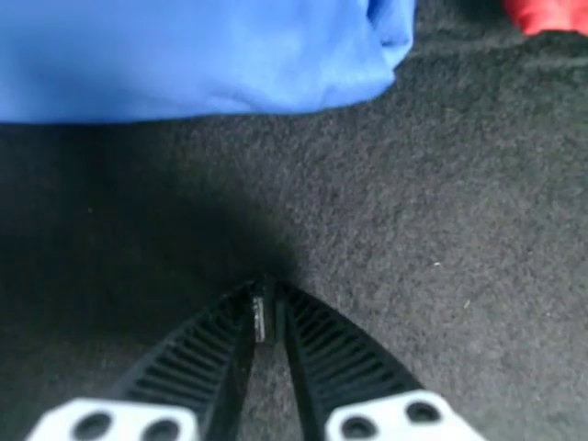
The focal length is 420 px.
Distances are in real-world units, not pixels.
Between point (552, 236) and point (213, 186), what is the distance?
100mm

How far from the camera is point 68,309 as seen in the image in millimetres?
128

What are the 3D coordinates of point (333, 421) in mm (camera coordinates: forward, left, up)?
(74, -8, -37)

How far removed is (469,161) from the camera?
12.0cm

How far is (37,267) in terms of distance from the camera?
0.127m

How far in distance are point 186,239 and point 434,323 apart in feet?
0.257

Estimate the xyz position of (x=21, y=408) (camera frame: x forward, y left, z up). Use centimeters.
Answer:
(13.1, 8.4, -6.1)

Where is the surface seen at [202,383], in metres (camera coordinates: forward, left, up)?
(0.085, 0.018, -0.034)

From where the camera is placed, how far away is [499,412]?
12.7 cm

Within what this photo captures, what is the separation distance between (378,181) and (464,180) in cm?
2.5

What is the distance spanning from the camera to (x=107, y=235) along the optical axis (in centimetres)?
12.6

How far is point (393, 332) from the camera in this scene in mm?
126

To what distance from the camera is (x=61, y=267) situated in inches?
5.00

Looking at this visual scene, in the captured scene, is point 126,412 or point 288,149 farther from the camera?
point 288,149

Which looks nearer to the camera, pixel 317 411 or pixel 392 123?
pixel 317 411

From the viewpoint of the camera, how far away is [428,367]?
0.127m

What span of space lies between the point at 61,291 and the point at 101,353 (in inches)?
0.89

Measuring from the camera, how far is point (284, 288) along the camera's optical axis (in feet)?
0.388

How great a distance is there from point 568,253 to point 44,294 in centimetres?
15.7

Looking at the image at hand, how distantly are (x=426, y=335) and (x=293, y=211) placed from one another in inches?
2.16

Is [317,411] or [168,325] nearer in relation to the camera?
[317,411]
